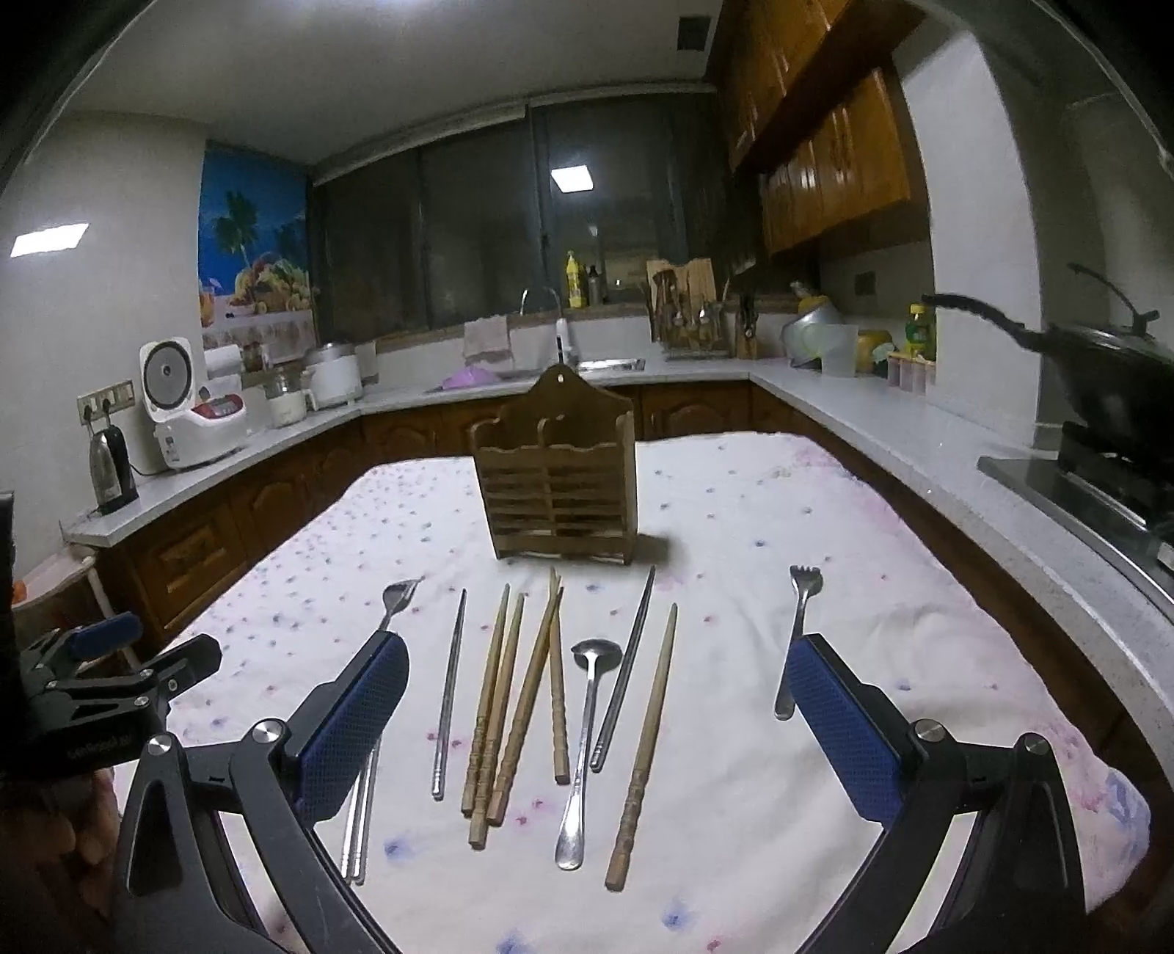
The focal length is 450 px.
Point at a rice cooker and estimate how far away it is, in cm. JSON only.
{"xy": [332, 365], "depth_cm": 165.2}
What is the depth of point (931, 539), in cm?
41.0
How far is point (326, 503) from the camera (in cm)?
137.5
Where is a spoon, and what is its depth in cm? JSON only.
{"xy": [596, 657], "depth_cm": 31.1}
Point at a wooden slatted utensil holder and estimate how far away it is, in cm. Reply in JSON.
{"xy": [556, 461], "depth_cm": 40.9}
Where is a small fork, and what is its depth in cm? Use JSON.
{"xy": [805, 577], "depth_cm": 36.5}
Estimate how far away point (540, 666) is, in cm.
30.5
